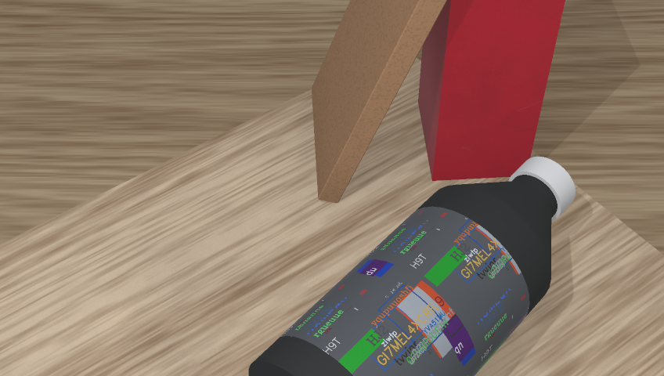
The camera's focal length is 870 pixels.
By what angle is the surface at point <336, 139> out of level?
70°

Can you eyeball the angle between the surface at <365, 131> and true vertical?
0°

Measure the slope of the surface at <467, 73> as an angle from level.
90°

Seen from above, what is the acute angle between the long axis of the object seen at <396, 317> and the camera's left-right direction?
48°

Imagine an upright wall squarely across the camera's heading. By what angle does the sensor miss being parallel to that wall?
48°

